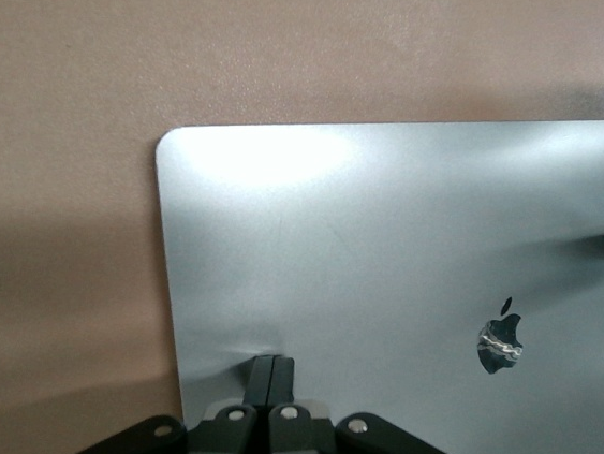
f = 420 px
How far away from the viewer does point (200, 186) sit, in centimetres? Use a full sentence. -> Seen from the camera, point (200, 186) lies at a depth of 14.5 centimetres.
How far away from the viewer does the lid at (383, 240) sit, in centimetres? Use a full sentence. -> Seen from the camera, the lid at (383, 240) lies at a depth of 17.8 centimetres.
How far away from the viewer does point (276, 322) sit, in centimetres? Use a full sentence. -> Seen from the camera, point (276, 322) lies at a depth of 16.3 centimetres.
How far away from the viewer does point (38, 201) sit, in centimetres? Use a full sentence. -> Seen from the camera, point (38, 201) lies at a depth of 13.0 centimetres.
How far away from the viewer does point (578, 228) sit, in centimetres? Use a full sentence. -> Seen from the camera, point (578, 228) lies at a depth of 22.6 centimetres.
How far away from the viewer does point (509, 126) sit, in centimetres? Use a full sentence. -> Seen from the camera, point (509, 126) lies at a depth of 19.8 centimetres.
